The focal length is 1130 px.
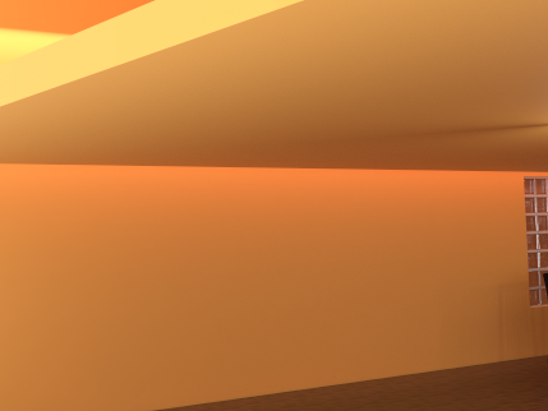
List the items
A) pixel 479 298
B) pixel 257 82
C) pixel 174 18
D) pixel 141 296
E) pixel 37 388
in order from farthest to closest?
pixel 479 298 > pixel 141 296 > pixel 37 388 > pixel 257 82 > pixel 174 18

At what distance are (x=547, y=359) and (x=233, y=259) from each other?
3.43 meters

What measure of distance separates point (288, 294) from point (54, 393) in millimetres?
2112

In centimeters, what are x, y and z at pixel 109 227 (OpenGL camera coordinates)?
(-115, -16, -802)

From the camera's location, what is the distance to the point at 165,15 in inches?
149

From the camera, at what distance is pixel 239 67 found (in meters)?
4.20

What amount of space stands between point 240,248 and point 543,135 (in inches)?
103

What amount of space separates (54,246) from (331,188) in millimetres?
2507

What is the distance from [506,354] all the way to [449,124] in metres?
4.66

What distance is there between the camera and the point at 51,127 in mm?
5562

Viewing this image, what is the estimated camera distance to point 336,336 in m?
9.17

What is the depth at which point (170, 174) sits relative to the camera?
8354mm

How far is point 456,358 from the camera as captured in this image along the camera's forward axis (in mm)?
9988

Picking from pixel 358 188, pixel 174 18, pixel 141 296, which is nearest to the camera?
pixel 174 18

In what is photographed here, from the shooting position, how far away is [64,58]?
437cm

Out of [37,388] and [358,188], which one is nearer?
[37,388]

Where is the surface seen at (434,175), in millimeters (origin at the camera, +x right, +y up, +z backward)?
(1419, 262, -9990)

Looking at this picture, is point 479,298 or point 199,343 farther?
point 479,298

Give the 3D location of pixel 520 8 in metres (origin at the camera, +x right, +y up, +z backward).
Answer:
(0.74, 0.59, -3.44)

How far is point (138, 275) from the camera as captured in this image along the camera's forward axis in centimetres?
812

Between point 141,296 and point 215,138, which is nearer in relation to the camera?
point 215,138

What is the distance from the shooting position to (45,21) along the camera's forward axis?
7.86 m

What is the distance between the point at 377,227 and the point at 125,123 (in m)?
4.33
